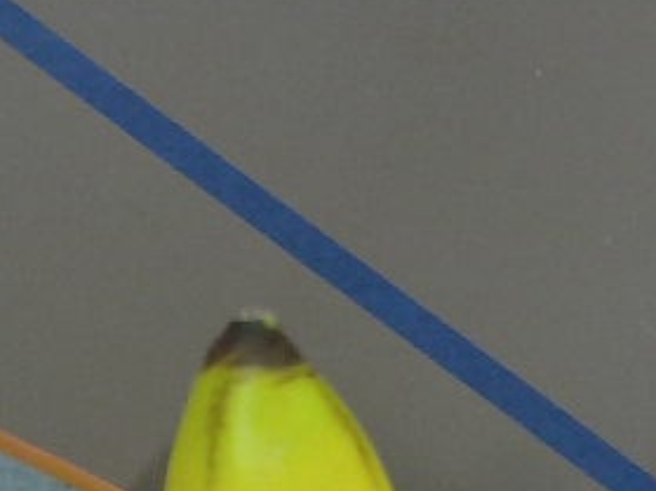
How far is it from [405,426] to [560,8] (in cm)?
12.4

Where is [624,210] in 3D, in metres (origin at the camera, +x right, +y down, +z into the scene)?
(0.080, -0.009, 0.305)

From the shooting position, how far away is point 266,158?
0.974 feet

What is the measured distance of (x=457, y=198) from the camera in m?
0.301

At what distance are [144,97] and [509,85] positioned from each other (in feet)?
0.327

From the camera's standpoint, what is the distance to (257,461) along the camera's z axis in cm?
13.1

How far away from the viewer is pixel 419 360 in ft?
0.957

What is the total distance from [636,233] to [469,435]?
72 mm

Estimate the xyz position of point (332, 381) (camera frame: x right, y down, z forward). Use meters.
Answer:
(0.001, 0.036, 0.288)

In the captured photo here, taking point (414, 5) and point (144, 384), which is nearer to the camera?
point (144, 384)

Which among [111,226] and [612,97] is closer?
[111,226]

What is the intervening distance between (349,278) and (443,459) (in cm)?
5.4

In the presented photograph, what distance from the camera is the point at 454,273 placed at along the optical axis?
29.7 cm

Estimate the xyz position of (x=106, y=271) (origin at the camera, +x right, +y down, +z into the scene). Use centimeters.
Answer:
(-5.9, 0.7, 28.7)

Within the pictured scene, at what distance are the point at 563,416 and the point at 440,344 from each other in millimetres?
38

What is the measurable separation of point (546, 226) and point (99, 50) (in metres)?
0.130

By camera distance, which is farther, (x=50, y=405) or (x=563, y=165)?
(x=563, y=165)

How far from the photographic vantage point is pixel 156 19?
0.985ft

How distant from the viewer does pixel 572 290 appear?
0.300m

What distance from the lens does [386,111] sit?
303 millimetres

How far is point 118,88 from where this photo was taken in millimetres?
296
